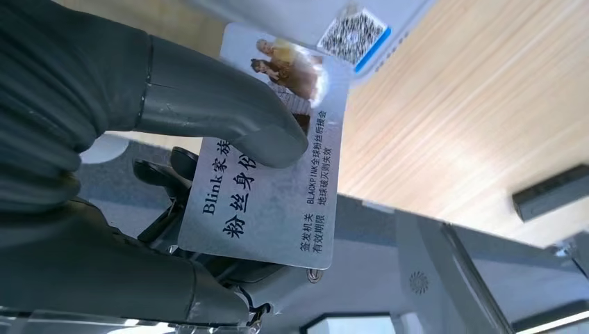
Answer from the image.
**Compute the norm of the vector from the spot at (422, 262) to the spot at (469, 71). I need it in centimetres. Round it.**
131 cm

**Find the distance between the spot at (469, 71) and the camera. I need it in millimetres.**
192 mm

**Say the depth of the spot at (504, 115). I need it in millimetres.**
227 mm

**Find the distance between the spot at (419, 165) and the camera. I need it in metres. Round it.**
0.25 m

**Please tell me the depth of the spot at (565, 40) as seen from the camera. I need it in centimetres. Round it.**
19 cm

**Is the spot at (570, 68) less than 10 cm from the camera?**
no

